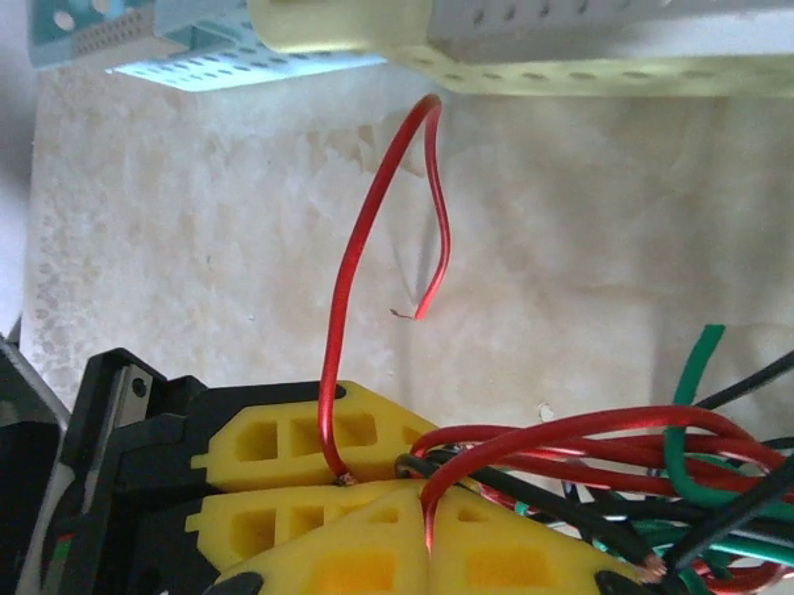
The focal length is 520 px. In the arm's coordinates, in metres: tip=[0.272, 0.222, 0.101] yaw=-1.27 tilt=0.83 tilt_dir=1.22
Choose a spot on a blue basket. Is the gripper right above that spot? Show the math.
Blue basket: at (186, 45)
Where the gripper would land: (610, 436)
Gap right in the image ≈ -0.120 m
Gap up in the image ≈ 0.134 m
Image right, in the arm's axes = (cos(yaw), sin(yaw)) = (cos(-1.27), sin(-1.27)) = (0.296, -0.955)
Image up, in the arm's axes = (-sin(yaw), cos(yaw)) = (0.955, 0.296)
Move = gap right * image right + gap up * image up = -0.120 * (0.296, -0.955) + 0.134 * (0.955, 0.296) = (0.092, 0.154) m
New position = tip + move = (0.272, 0.222) + (0.092, 0.154) = (0.364, 0.376) m
Distance to move = sqrt(0.092^2 + 0.154^2) = 0.179 m
Lined up (within 0.02 m)? 0.179 >= 0.02, so no
